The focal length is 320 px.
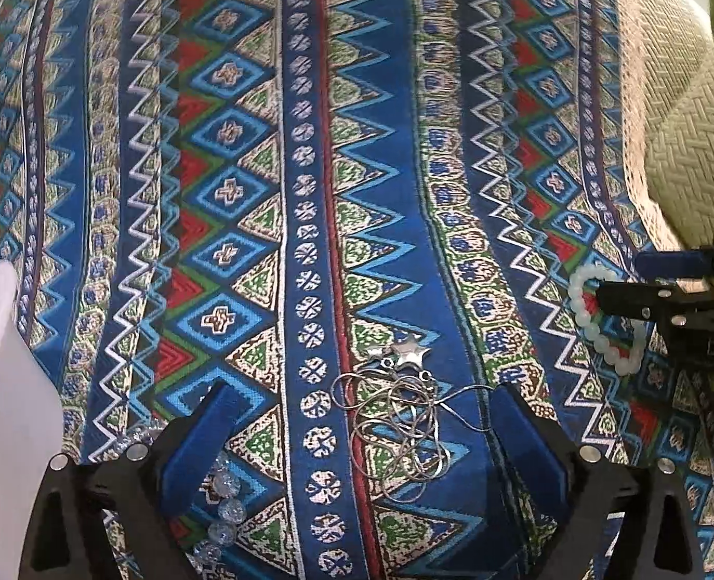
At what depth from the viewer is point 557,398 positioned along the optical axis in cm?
10.8

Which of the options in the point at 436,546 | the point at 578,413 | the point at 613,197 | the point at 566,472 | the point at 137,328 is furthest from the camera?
the point at 613,197

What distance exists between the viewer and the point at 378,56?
0.148 m

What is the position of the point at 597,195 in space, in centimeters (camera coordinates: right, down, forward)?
(18.2, -7.3, 18.4)

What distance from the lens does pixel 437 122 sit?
0.555ft

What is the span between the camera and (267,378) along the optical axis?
11.8 cm

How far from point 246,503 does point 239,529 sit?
0.035 ft

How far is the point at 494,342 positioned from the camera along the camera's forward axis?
0.125 meters

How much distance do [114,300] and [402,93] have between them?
20.0 cm

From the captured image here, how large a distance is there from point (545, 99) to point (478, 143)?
0.068m

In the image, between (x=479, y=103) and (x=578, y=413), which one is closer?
(x=578, y=413)

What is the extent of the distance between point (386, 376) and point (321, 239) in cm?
7.4

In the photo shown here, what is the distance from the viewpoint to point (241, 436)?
0.341 ft

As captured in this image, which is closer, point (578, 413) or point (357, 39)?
point (578, 413)

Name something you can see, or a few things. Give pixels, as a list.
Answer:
- tangled silver necklace [403,426]
- clear bead bracelet [231,510]

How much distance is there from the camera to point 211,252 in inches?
6.05

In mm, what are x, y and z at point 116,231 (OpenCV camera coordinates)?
(-145, -36, 150)

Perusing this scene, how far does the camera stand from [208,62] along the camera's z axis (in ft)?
0.435
